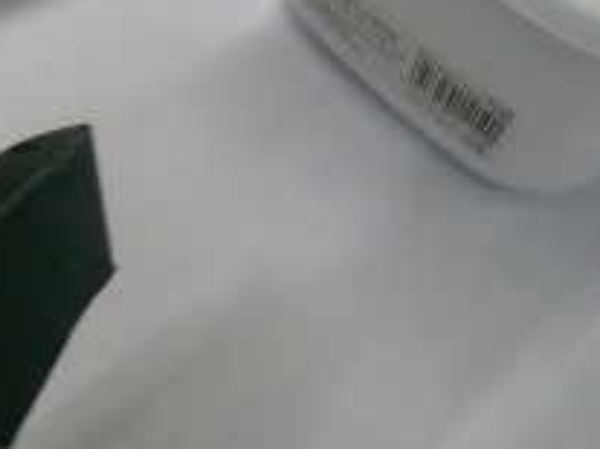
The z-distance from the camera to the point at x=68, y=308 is 9 centimeters.
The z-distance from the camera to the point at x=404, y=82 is 15 centimeters.
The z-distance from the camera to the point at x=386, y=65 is 16 centimeters.
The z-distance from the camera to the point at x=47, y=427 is 12 centimeters.
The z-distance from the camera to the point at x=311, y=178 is 16 centimeters.
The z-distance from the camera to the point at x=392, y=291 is 14 centimeters.
